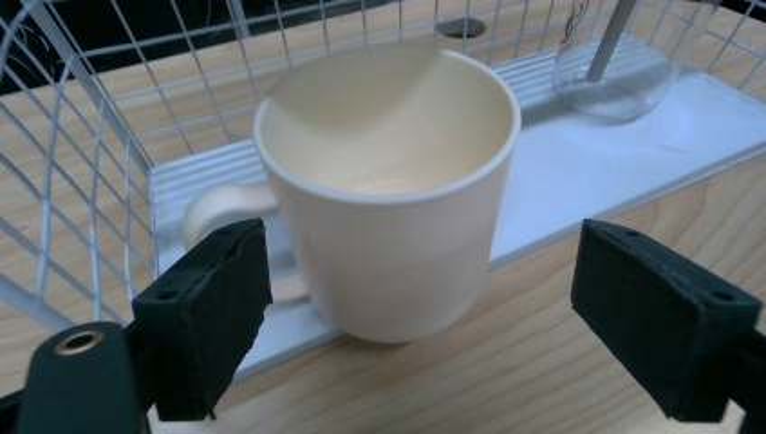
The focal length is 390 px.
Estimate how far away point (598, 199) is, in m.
0.217
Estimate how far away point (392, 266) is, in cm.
11.9
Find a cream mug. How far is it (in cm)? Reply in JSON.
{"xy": [387, 129], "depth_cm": 16.9}
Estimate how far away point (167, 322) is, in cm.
6.5
